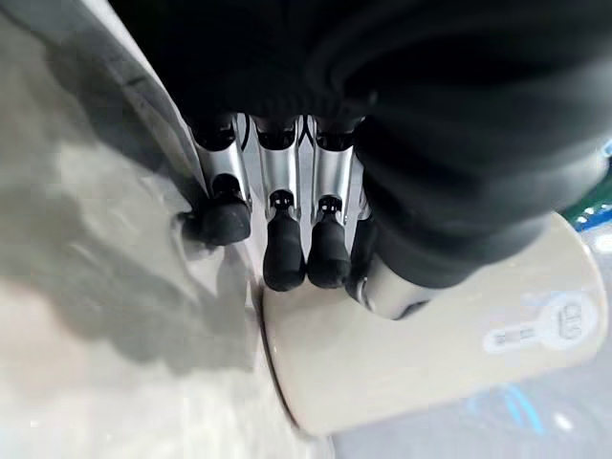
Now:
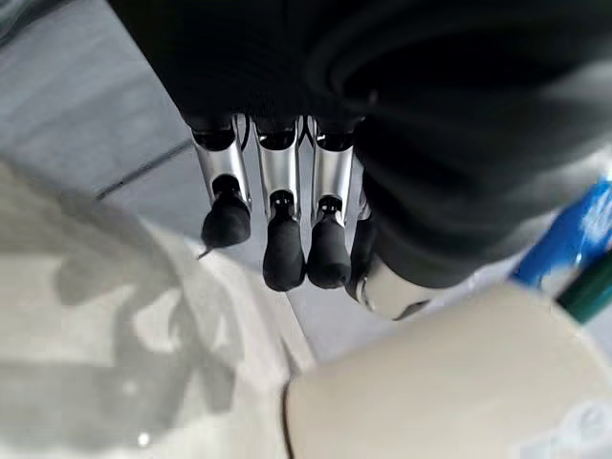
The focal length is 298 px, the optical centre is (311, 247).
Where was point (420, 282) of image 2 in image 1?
on the gripper
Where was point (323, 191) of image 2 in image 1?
on the gripper
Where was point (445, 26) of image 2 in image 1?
on the gripper
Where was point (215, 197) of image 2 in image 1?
on the gripper
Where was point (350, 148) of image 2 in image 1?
on the gripper
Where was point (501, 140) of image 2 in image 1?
on the gripper
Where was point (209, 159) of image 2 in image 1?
on the gripper
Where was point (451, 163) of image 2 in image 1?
on the gripper
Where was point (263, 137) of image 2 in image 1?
on the gripper
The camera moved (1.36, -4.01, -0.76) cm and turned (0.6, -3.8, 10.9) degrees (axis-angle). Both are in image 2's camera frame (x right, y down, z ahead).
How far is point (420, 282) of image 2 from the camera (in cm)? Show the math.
Same point in image 1: it moves with the camera, so can't triangulate
Estimated depth ≈ 9.2 cm
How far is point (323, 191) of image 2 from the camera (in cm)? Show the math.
Same point in image 1: it moves with the camera, so can't triangulate
Estimated depth ≈ 13.9 cm
